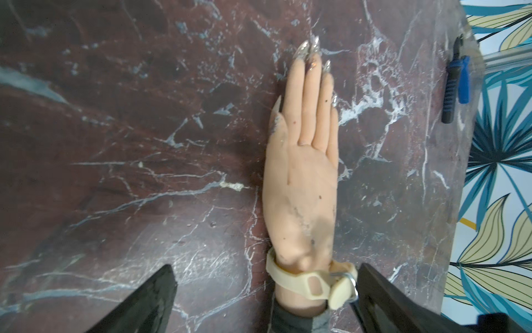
Hand cam up/down from the gripper's centerline for the strap - Down.
depth of the strap - 12 centimetres.
the strap offset from gripper (L/R) - Right 5 centimetres.
